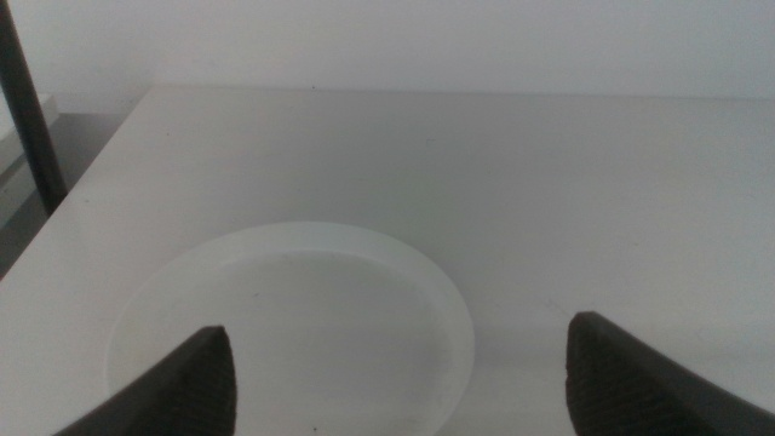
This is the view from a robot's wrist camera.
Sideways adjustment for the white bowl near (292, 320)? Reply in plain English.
Should be 6.0 centimeters to the left.

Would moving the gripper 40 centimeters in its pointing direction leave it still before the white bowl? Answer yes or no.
No

